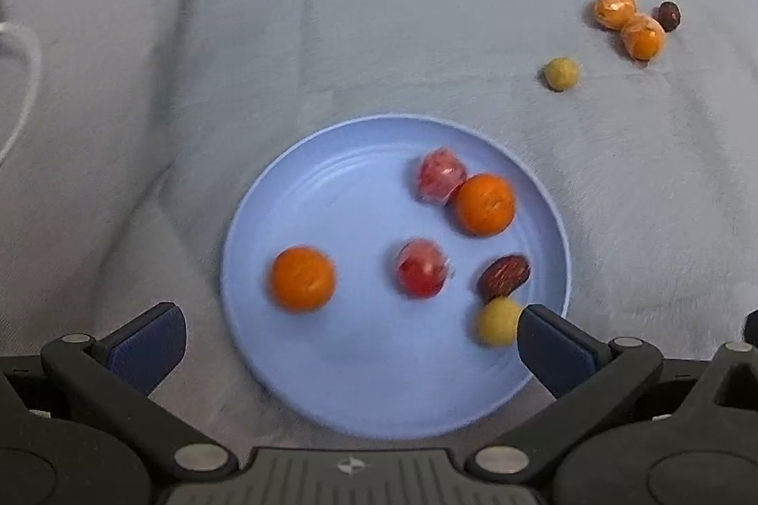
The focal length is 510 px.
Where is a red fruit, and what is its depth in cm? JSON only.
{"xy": [421, 263], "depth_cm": 27.5}
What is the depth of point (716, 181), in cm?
31.0
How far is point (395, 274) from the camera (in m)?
0.296
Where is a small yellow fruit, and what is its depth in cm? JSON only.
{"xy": [498, 322], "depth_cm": 26.3}
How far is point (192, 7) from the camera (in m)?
0.437
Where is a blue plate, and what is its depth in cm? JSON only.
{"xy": [383, 362], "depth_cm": 27.1}
